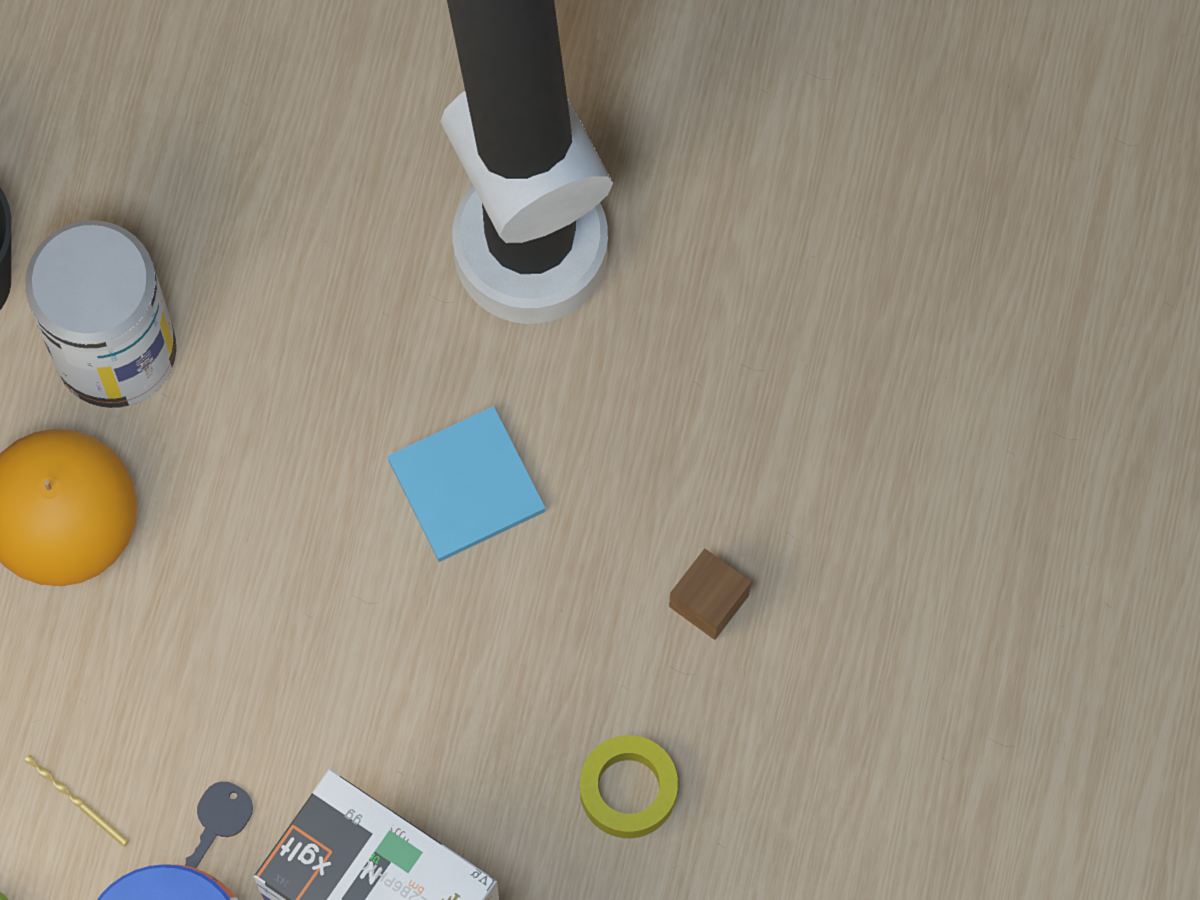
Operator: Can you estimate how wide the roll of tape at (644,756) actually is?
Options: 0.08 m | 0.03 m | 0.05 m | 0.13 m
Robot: 0.05 m
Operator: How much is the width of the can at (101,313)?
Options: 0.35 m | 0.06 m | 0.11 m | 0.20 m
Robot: 0.06 m
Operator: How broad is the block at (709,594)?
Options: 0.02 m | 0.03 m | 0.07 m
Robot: 0.03 m
